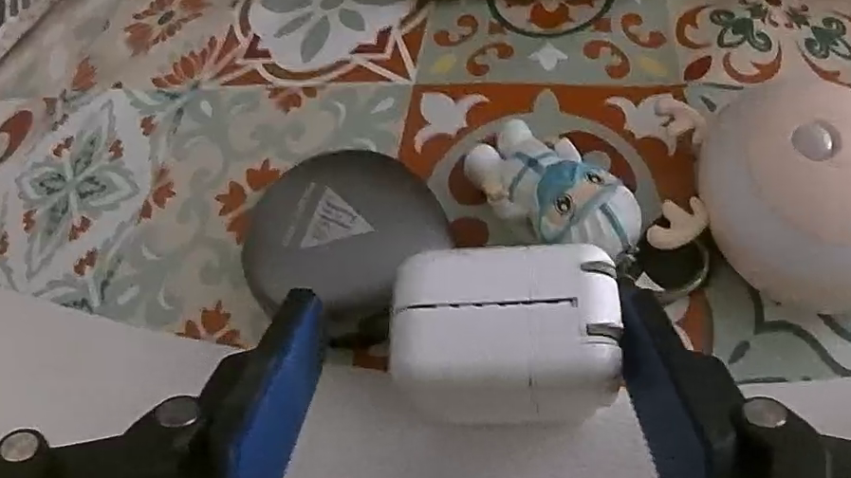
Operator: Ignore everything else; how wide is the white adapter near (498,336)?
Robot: 4.3 centimetres wide.
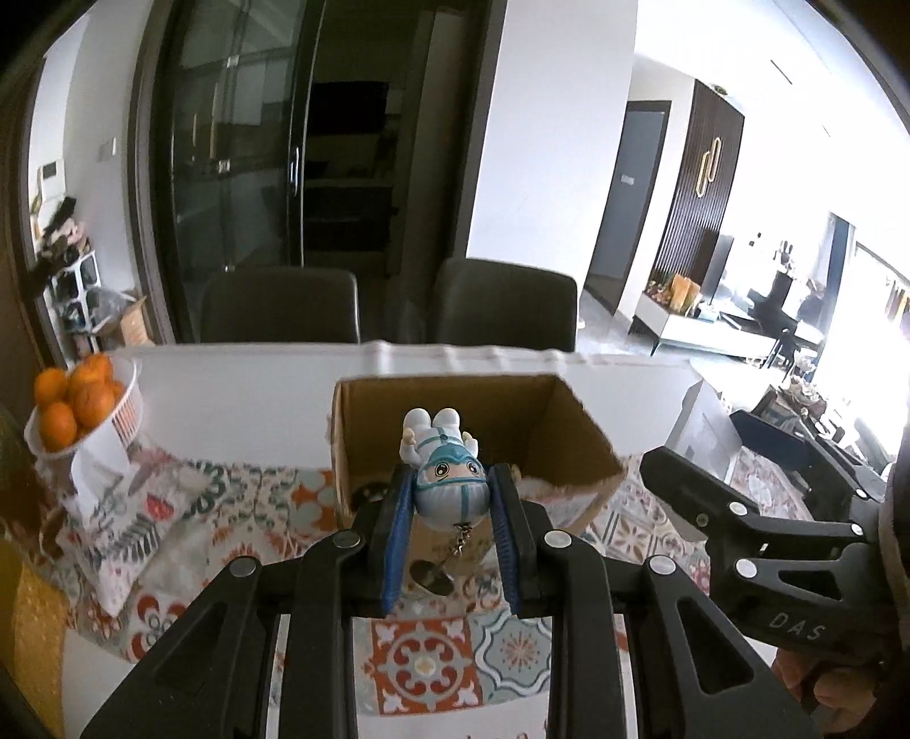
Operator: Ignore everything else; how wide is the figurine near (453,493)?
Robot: 2.1 centimetres wide.
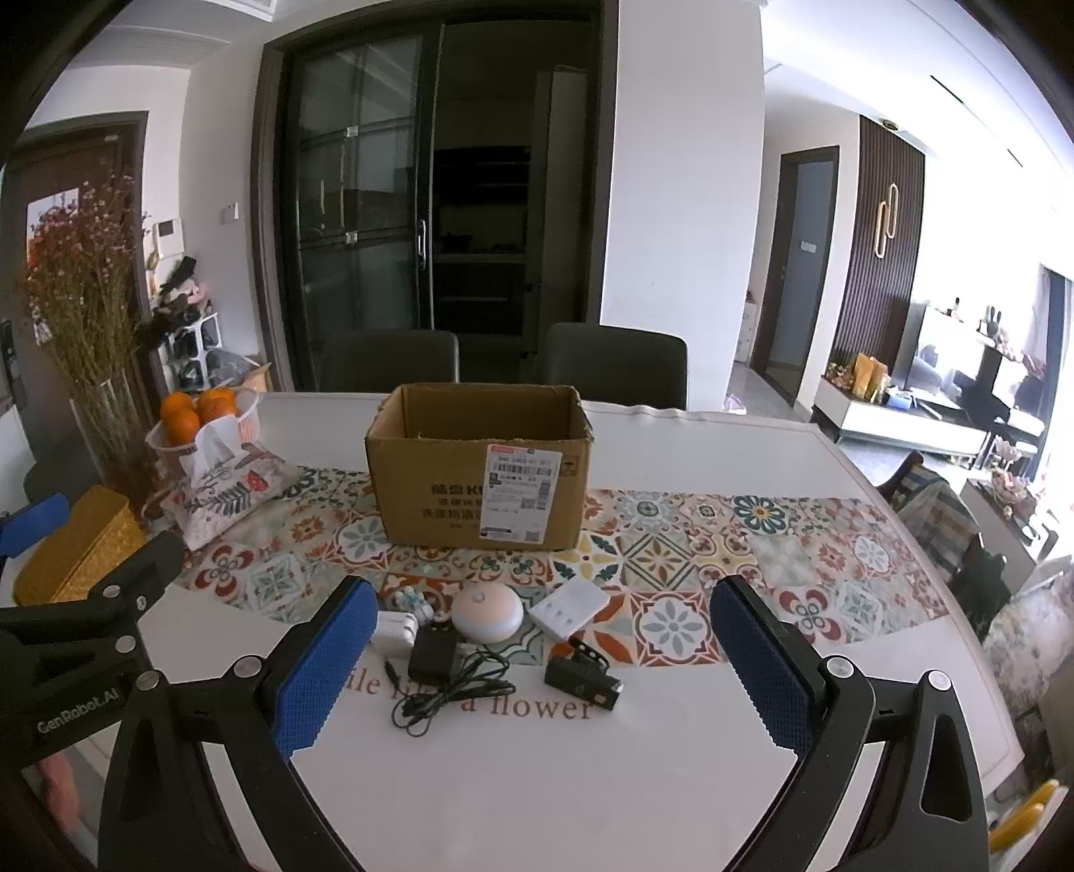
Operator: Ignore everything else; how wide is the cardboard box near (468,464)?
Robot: 23.3 centimetres wide.
